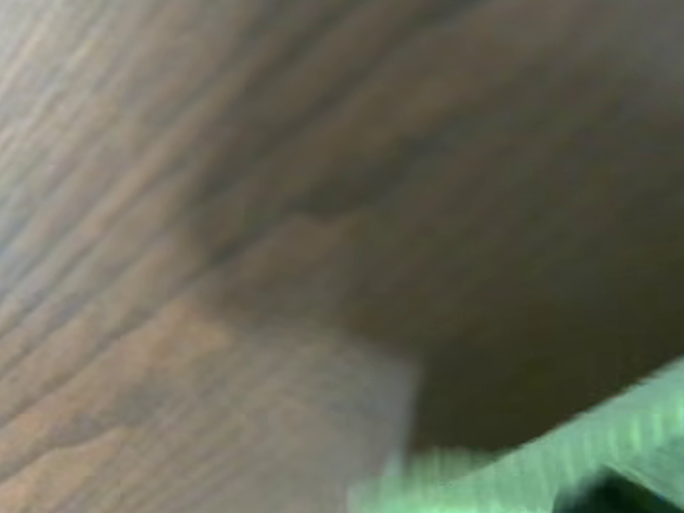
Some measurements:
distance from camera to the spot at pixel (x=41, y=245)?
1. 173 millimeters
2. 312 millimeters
1.
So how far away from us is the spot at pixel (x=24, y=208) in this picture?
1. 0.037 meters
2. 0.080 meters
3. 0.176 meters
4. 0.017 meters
3.
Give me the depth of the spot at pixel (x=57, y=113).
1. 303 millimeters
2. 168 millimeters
2.
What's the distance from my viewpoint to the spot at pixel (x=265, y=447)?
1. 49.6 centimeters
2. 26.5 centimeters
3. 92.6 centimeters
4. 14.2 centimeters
4.
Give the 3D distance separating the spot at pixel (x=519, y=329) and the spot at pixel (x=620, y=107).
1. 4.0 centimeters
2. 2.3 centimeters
1.
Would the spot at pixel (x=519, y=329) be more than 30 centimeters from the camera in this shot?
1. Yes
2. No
2.
